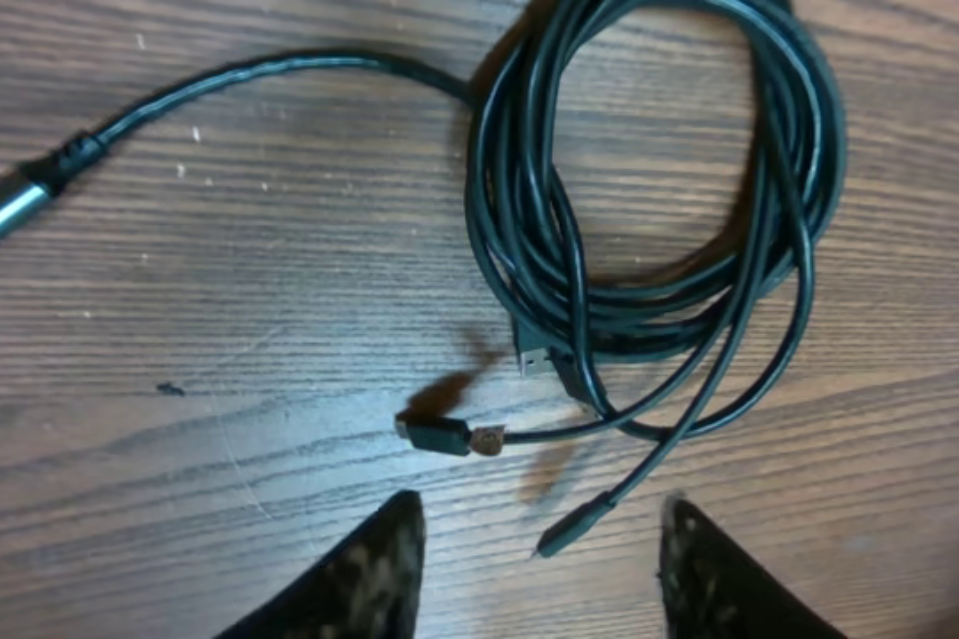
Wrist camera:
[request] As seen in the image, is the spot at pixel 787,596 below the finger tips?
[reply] Yes
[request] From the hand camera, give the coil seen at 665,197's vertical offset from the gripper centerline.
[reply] 1 in up
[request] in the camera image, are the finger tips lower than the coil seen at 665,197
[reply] Yes
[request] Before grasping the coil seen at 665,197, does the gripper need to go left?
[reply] No
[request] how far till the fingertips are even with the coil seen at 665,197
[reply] 4 in
